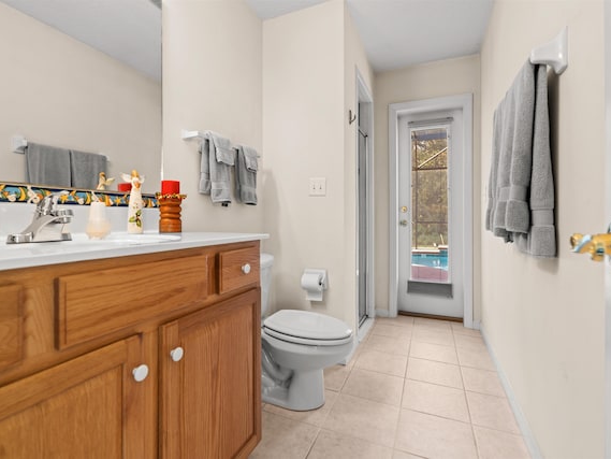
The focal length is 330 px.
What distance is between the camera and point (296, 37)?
2.18 metres

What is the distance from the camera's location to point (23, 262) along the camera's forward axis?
55 cm

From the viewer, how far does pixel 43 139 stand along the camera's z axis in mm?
1016

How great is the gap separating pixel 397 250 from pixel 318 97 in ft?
5.56

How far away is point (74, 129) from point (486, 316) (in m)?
2.79

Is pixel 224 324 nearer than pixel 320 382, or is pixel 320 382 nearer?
pixel 224 324

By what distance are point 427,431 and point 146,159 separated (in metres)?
1.76

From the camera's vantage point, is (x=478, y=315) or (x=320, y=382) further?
(x=478, y=315)

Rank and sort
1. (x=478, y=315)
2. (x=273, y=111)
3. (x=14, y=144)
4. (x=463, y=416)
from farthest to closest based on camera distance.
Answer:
(x=478, y=315) → (x=273, y=111) → (x=463, y=416) → (x=14, y=144)

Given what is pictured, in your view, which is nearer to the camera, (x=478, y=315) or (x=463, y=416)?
(x=463, y=416)

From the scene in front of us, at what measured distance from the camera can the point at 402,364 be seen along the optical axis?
2.18 meters

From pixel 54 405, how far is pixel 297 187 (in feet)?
5.73

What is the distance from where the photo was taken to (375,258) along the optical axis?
10.5ft

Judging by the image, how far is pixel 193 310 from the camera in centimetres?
96

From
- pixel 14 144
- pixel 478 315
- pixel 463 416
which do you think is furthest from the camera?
pixel 478 315

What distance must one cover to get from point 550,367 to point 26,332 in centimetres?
151

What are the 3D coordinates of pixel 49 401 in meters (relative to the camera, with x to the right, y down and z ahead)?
(-0.49, 0.33, 0.60)

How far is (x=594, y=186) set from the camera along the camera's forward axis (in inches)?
33.9

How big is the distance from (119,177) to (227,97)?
0.91 meters

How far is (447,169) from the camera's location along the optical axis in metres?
3.06

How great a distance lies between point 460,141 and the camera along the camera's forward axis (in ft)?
9.84

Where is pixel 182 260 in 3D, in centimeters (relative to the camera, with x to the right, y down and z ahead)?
(-35, 9, 91)

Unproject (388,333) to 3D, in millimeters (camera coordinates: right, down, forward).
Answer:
(683, 867, 2744)
